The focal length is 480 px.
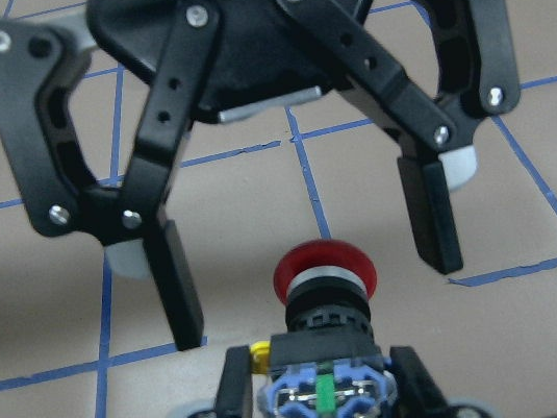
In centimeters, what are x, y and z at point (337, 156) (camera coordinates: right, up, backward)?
(7.1, 6.3, -58.1)

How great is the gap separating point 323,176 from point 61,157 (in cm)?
43.7

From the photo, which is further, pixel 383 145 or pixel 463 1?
pixel 383 145

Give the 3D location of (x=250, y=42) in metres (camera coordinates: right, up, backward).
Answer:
(-0.008, 0.048, -0.138)

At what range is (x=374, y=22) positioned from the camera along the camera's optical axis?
735 mm

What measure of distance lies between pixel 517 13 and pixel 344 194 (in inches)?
16.34

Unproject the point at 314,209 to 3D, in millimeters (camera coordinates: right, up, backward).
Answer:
(41, 0, -539)

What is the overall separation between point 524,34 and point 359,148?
12.17 inches

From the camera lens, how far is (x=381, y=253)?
493 mm

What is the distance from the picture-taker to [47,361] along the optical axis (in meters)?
0.476

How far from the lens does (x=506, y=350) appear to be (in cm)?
41.7

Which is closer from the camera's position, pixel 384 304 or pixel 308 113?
pixel 384 304

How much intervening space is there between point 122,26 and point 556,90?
0.609m

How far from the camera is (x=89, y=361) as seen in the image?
1.540 feet

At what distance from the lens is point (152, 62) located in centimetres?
13.9

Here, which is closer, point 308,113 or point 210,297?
point 210,297

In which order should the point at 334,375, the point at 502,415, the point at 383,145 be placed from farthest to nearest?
the point at 383,145
the point at 502,415
the point at 334,375

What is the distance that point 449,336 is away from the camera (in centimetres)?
43.2

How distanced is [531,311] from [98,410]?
400mm

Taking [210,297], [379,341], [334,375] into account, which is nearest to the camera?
[334,375]

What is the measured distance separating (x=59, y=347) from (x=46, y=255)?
0.396 ft

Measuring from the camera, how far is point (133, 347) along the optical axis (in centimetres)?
47.1

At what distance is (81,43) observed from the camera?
140mm
